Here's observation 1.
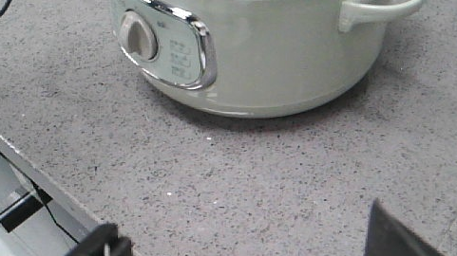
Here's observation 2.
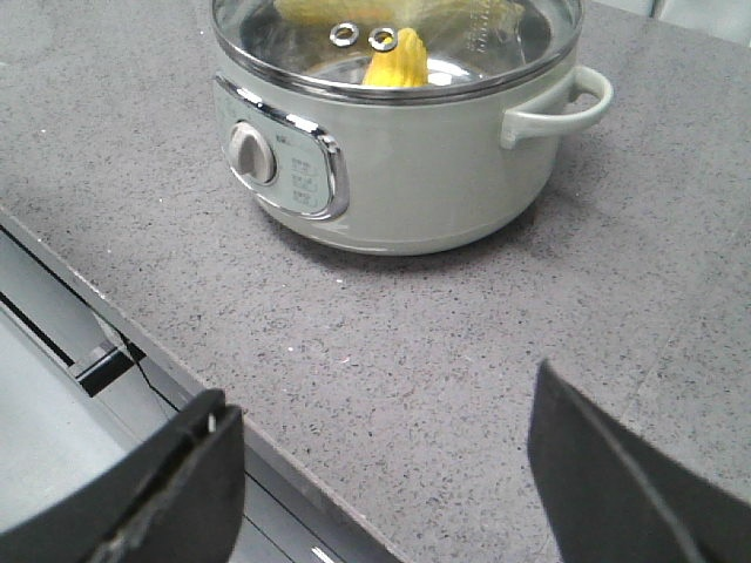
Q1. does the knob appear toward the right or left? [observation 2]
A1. left

